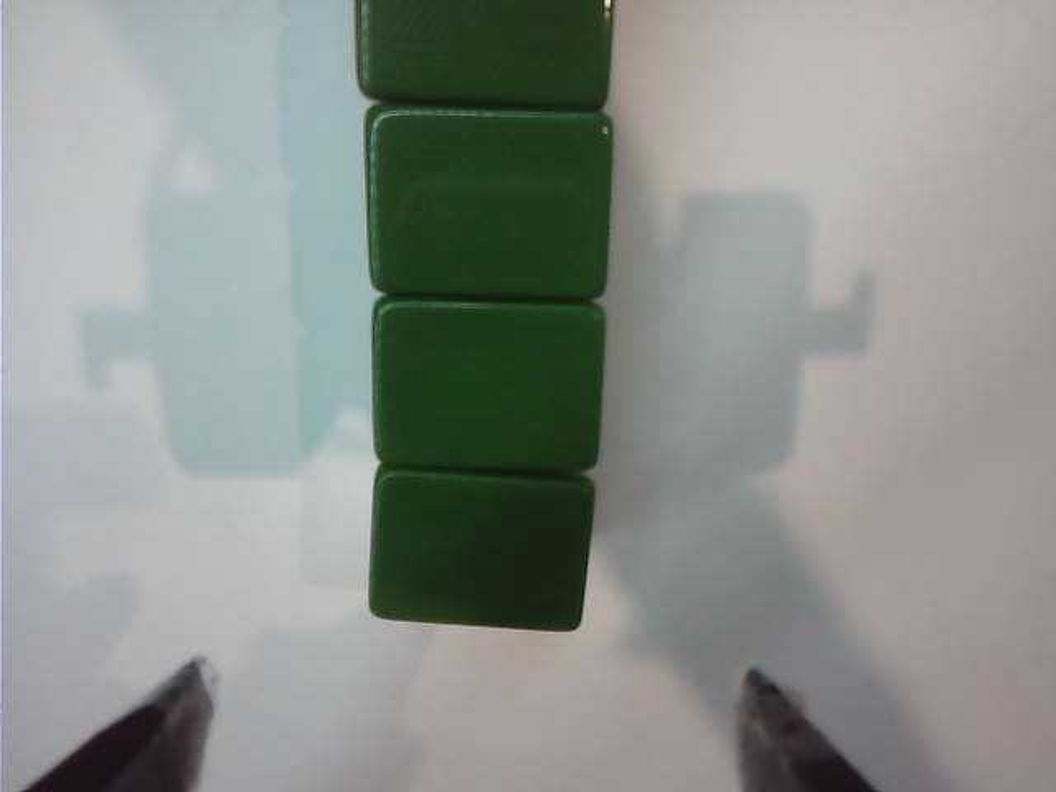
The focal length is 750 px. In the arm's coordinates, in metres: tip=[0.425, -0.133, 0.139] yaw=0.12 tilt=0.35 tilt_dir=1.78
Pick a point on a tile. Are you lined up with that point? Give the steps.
Tile: pixel (471, 548)
Going straight down, the gripper lands at: (504, 544)
Error right in the image ≈ -0.006 m
Error up in the image ≈ -0.002 m
Image right, in the arm's axes = (cos(yaw), sin(yaw)) = (cos(0.12), sin(0.12)) = (0.993, 0.120)
Image up, in the arm's axes = (-sin(yaw), cos(yaw)) = (-0.120, 0.993)
Move = error right × image right + error up × image up = -0.006 × (0.993, 0.120) + (-0.002) × (-0.120, 0.993) = (-0.006, -0.003) m
Target = tip + move = (0.425, -0.133) + (-0.006, -0.003) = (0.419, -0.136) m
Distance to move = √((-0.006)² + (-0.003)²) = 0.007 m
Lined up (within 0.02 m)? 0.007 < 0.02, so yes
